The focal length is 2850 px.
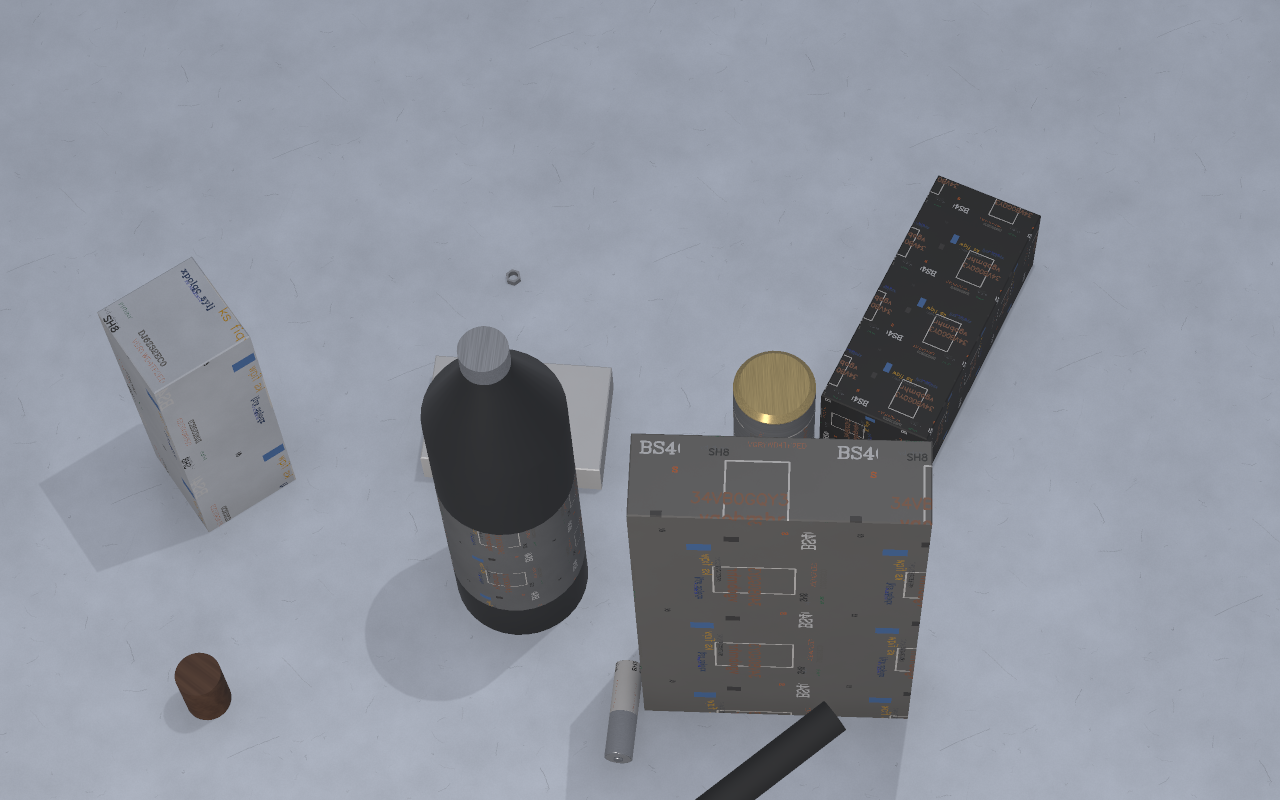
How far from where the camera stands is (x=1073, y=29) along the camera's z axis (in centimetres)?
209.1

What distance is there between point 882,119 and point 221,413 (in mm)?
549

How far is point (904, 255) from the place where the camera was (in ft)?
6.327

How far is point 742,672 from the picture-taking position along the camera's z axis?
70.35 inches

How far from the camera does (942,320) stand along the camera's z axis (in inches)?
74.95

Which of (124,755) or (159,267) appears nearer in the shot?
(124,755)

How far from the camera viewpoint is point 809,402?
180.6 cm

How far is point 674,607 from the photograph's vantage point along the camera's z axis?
5.586 feet

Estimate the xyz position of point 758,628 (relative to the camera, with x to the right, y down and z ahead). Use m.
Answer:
(0.072, 0.138, 1.724)

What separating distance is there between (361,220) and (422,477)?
212 millimetres

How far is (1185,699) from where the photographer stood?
1.843m

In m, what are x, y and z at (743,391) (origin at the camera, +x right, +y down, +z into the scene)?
(0.066, -0.005, 1.808)

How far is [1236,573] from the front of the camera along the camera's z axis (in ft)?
6.178

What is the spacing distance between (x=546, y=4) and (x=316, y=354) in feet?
1.094

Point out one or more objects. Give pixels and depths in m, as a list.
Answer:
- battery [623,712]: 1.833 m

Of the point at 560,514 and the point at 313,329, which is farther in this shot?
the point at 313,329

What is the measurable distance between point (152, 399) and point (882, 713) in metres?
0.507

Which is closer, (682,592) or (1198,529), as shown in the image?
(682,592)
